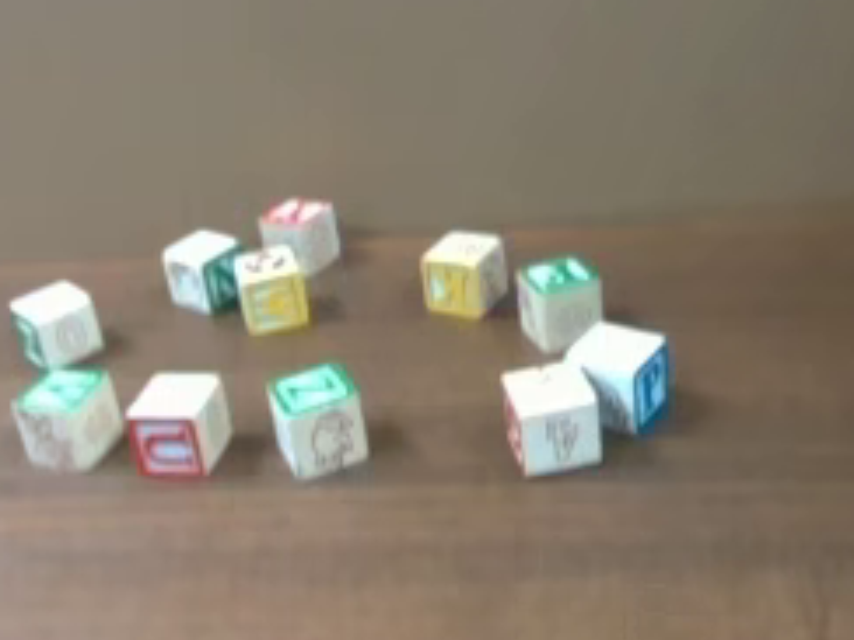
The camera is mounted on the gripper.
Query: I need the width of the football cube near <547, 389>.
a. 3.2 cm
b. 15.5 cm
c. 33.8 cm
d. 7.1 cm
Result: a.
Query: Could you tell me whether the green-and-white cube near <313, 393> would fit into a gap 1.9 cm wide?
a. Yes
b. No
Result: b.
